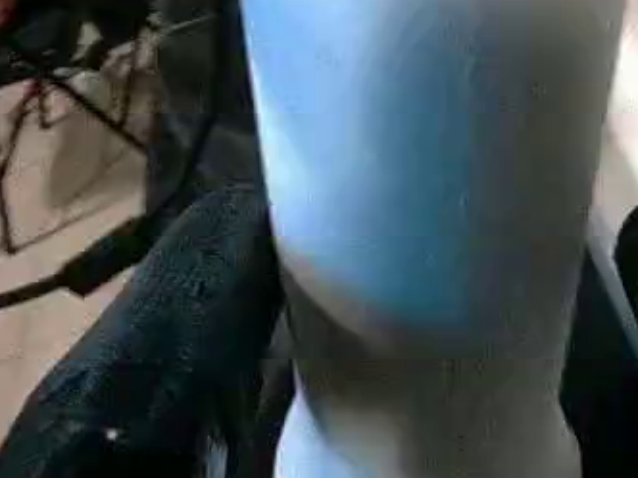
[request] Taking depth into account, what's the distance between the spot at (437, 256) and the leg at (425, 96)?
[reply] 16 millimetres
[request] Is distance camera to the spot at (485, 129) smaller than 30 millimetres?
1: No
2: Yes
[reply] 1
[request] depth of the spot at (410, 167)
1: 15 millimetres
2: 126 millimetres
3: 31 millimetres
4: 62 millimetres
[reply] 4
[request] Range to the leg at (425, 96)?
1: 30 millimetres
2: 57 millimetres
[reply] 2
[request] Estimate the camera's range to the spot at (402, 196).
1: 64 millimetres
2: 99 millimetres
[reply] 1
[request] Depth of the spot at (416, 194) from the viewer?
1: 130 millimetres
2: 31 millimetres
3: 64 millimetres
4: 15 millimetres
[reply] 3
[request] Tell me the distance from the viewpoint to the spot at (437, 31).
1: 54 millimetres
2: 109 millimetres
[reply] 1
